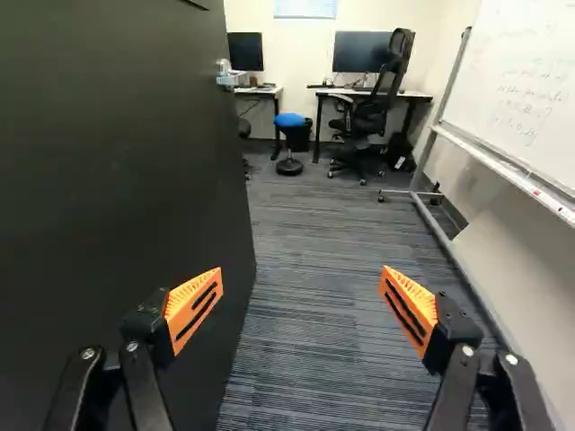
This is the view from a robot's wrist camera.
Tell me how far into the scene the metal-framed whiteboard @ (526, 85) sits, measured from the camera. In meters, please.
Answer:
0.87
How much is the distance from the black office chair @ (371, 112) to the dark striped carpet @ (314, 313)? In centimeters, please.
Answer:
185
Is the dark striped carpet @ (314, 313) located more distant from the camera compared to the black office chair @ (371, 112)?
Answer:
No.
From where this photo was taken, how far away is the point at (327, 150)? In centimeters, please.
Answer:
310
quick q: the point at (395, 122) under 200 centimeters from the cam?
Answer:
No.
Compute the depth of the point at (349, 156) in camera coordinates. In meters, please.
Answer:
2.73
